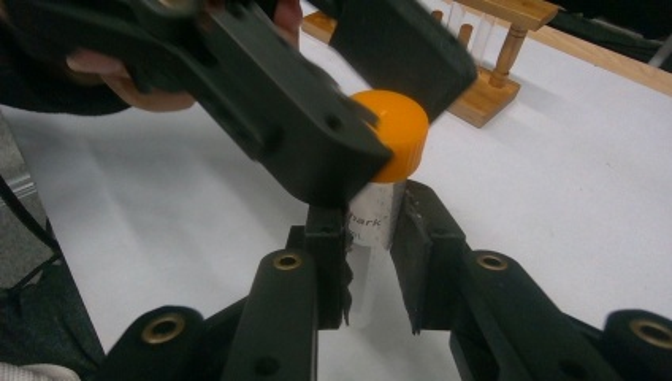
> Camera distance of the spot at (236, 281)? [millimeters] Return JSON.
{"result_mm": 208}
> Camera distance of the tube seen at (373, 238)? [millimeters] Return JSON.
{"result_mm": 93}
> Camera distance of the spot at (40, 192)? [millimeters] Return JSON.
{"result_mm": 246}
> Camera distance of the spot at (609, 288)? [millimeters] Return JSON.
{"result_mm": 211}
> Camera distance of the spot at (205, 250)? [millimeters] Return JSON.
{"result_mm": 221}
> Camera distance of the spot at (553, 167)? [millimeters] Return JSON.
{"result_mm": 276}
